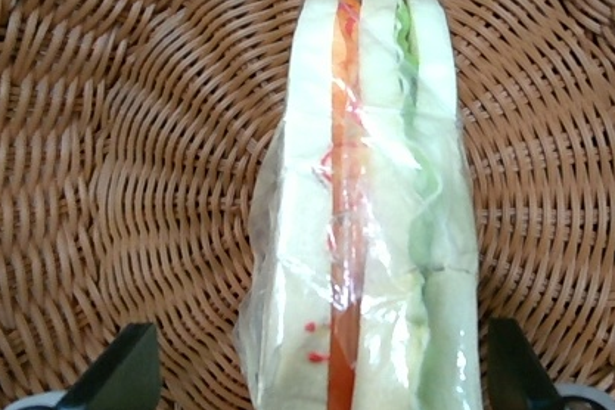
How much more forward travel do the fingers need to be level with the round reddish-brown wicker basket at (78, 129) (inches)?
3.0
move needed by the fingertips to reach the reddish-brown woven basket at (108, 129), gripper frame
Measure in inches. Use signs: + is right and down and forward.
[-3.6, -1.4, 3.1]
Say whether the round reddish-brown wicker basket at (78, 129) is left of the gripper. Reply YES or NO.
YES
Estimate the vertical offset, in the gripper frame, from the end-effector axis to the round reddish-brown wicker basket at (78, 129). Measure in inches. Use signs: + is down.
-1.5
